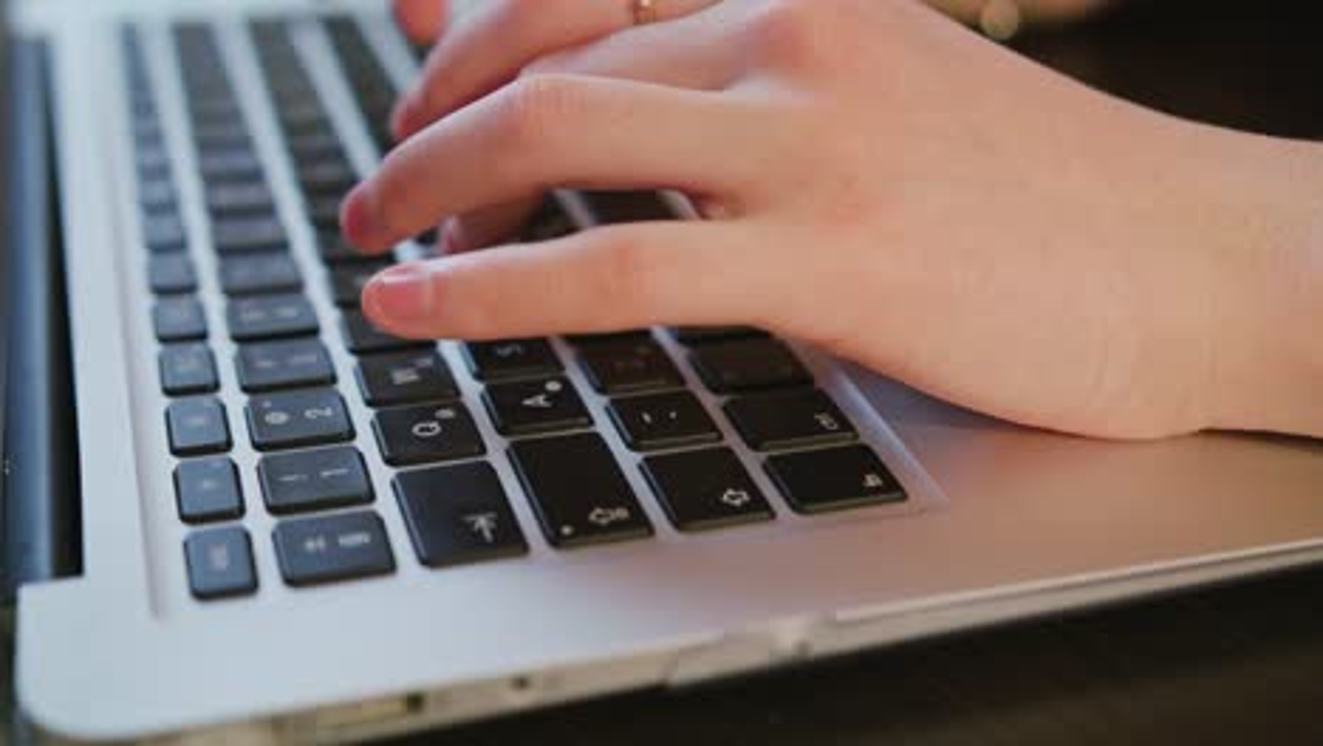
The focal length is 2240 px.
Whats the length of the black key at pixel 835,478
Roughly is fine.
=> 17 millimetres.
